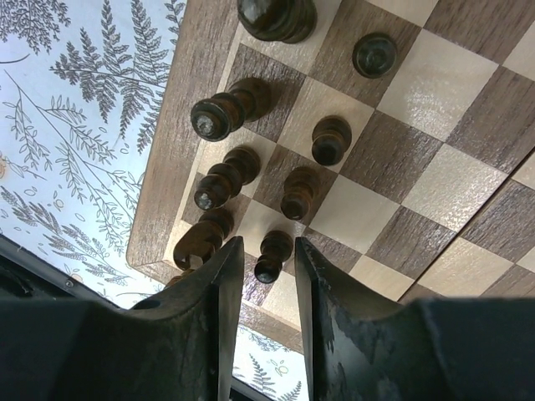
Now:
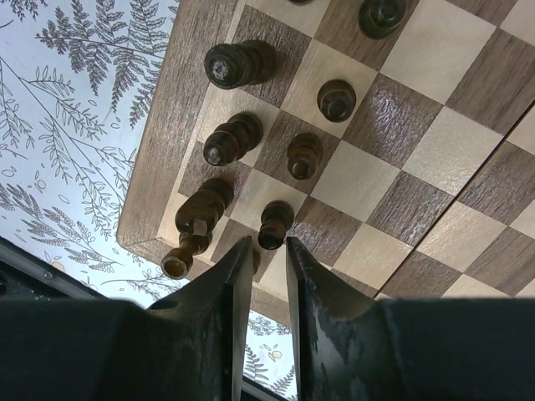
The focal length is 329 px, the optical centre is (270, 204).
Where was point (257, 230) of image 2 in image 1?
[255, 258]
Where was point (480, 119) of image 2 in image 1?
[483, 157]
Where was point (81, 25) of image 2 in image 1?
[90, 58]
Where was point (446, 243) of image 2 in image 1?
[449, 278]
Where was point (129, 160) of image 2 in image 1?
[138, 183]
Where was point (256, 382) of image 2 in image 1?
[263, 394]
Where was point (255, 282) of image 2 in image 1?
[256, 305]
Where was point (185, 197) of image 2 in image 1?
[187, 225]
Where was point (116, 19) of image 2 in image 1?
[122, 52]
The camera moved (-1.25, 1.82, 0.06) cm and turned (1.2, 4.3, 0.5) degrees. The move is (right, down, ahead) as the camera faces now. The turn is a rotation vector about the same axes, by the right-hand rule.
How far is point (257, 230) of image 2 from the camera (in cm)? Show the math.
Match in image 1: (255, 258)
Lens distortion: small
Corrected for the turn = (255, 258) rotated by (-1.2, -4.3, -0.5) degrees = (231, 266)
Disparity in y = 266 - 230 = 36 px
Pixels from centre = 266 - 204 = 62 px
Depth = (focal length * move down - pixels from centre * move ahead) / disparity = (329 * 1.82 - 62 * 0.06) / 36 = (598.78 - 3.72) / 36 = 595.06 / 36 = 16.5 cm
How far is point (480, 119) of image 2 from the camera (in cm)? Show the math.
Match in image 1: (483, 157)
Lens distortion: small
Corrected for the turn = (483, 157) rotated by (-1.2, -4.3, -0.5) degrees = (449, 164)
Disparity in y = 164 - 119 = 45 px
Pixels from centre = 164 - 204 = -40 px
Depth = (focal length * move down - pixels from centre * move ahead) / disparity = (329 * 1.82 - (-40) * 0.06) / 45 = (598.78 - (-2.4)) / 45 = 601.18 / 45 = 13.4 cm
